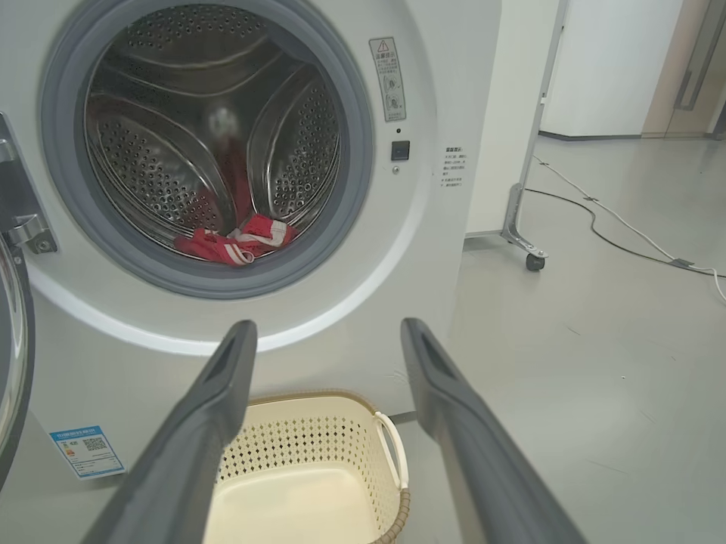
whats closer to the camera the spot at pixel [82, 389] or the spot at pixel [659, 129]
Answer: It looks like the spot at pixel [82, 389] is nearer.
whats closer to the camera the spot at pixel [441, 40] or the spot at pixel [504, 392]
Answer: It looks like the spot at pixel [441, 40] is nearer.
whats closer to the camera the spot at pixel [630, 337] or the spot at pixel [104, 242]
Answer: It looks like the spot at pixel [104, 242] is nearer.
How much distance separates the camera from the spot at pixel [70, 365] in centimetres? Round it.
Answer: It's about 41 cm away.
